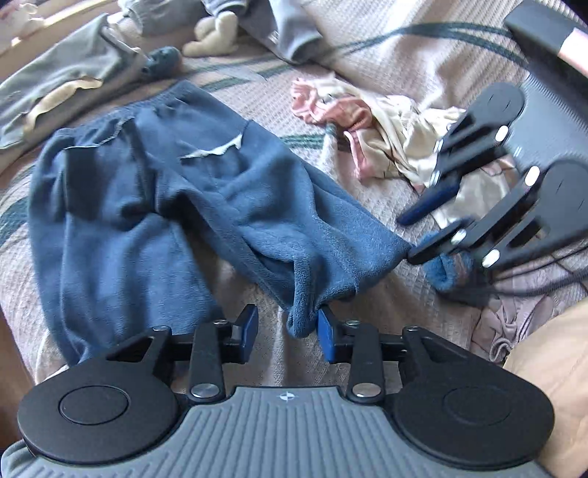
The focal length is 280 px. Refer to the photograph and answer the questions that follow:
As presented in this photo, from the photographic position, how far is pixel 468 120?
0.514ft

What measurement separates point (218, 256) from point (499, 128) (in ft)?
0.743

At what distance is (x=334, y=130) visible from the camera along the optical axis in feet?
0.930

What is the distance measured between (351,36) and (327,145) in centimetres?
21.7

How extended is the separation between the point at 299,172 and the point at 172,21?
0.435 metres

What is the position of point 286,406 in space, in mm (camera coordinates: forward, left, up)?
(56, 0, -37)

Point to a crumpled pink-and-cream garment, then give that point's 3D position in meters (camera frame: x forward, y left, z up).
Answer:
(371,128), at (0.290, -0.101, 0.136)

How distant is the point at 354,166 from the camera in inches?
10.98

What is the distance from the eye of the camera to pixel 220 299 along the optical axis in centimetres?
18.9

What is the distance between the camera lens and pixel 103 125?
23.9cm

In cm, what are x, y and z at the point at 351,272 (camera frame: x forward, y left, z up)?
(16.4, -4.0, -1.7)

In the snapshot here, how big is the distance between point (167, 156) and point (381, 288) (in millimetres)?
224

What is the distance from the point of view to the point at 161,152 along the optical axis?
0.747ft

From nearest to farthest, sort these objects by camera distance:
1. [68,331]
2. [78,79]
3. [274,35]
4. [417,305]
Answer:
[68,331], [417,305], [78,79], [274,35]

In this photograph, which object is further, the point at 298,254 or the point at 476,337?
the point at 476,337

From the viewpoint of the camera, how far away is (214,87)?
0.331 m

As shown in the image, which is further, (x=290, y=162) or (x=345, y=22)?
(x=345, y=22)

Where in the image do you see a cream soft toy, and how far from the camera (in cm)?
[213, 35], 35.7 cm

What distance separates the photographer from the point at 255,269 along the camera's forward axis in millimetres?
175
